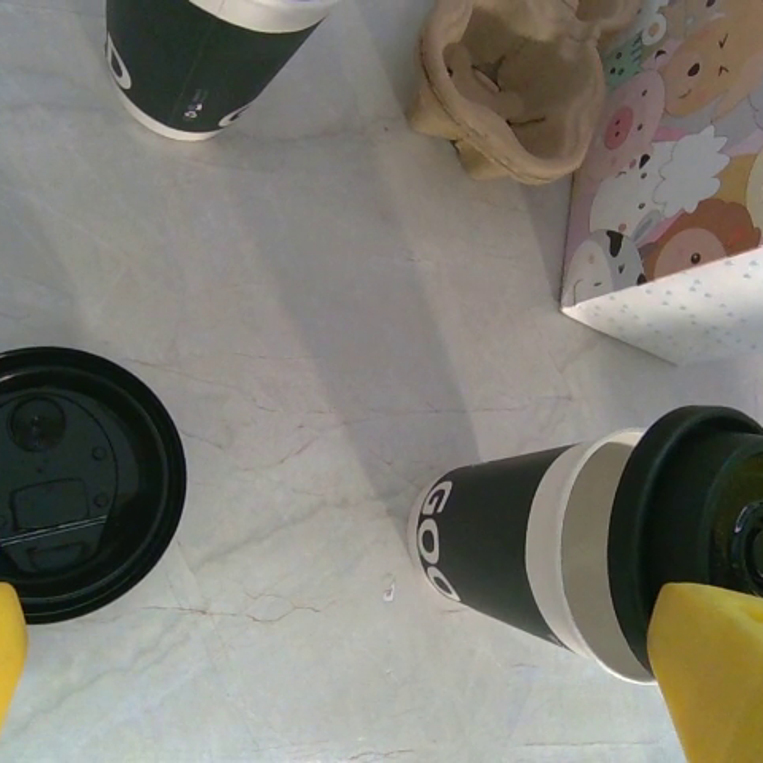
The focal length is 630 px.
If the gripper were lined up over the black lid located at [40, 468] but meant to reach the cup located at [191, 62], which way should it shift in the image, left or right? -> right
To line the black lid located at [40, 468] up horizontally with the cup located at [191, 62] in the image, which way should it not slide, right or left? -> left
